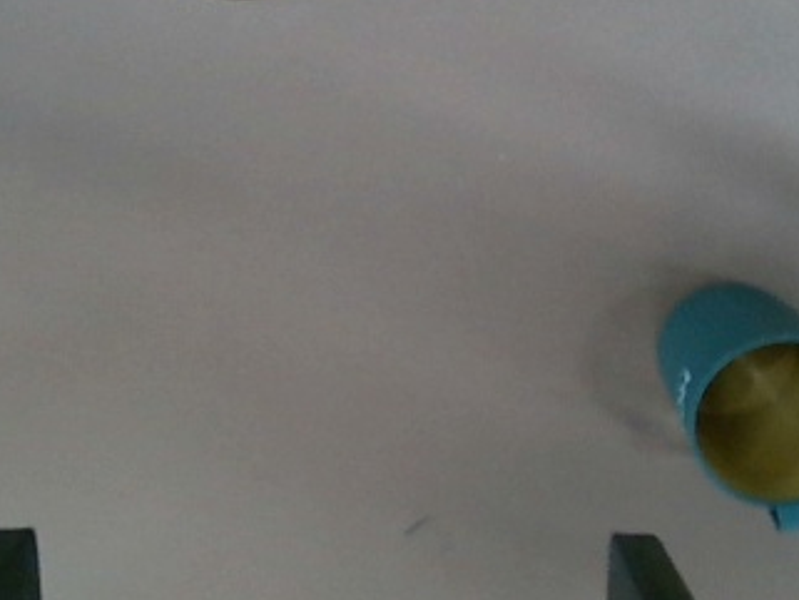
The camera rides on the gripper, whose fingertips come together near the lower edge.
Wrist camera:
**Question:** I need the approach-axis distance from the fingertips to the cup @ [770, 392].
**Answer:** Roughly 338 millimetres.

**Question:** Relative to the hand, does the cup @ [770, 392] fall on the left or right?
**Answer:** Right.

